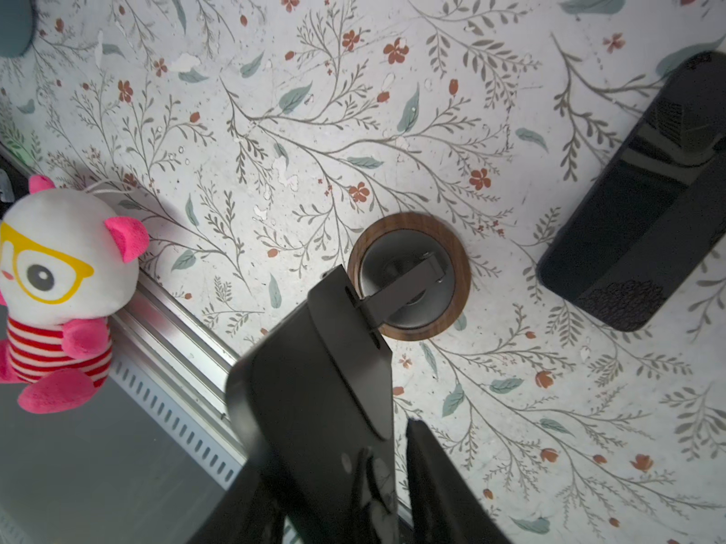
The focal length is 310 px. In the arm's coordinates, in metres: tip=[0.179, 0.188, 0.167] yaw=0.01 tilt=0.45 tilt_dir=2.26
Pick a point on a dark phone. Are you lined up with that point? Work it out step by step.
Dark phone: at (701, 155)
Spot straight below the gripper: (345, 437)
Error right in the picture ≈ 0.169 m
Error up in the picture ≈ 0.097 m
Picture right, in the arm's axes = (cos(yaw), sin(yaw)) = (cos(0.01), sin(0.01)) = (1.000, 0.010)
Picture up, in the arm's axes = (-sin(yaw), cos(yaw)) = (-0.010, 1.000)
Move = error right × picture right + error up × picture up = 0.169 × (1.000, 0.010) + 0.097 × (-0.010, 1.000) = (0.168, 0.099) m
Target = tip + move = (0.179, 0.188) + (0.168, 0.099) = (0.347, 0.287) m
Distance to move = √(0.168² + 0.099²) = 0.195 m
Lined up (within 0.02 m)? 0.195 ≥ 0.02, so no
